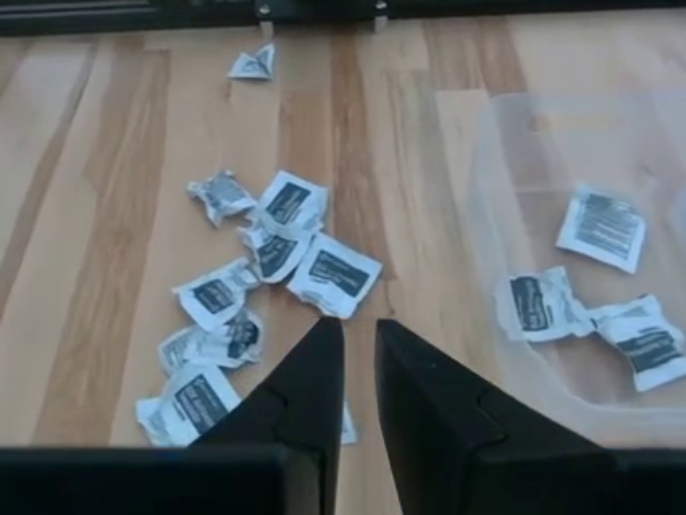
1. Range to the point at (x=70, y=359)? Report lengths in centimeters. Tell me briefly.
About 31.8cm from the camera.
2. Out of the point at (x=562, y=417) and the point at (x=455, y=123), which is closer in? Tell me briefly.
That would be the point at (x=562, y=417).
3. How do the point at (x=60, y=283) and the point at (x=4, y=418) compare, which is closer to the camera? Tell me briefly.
The nearer one is the point at (x=4, y=418).
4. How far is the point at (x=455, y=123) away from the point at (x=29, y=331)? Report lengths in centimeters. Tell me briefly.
Roughly 35.1cm.
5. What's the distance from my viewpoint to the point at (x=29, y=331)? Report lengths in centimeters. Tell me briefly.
Looks like 32.7cm.
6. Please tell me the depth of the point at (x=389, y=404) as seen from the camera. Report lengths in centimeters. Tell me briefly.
It's roughly 9.2cm from the lens.
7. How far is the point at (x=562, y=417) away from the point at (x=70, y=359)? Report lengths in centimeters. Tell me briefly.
Straight line: 29.5cm.
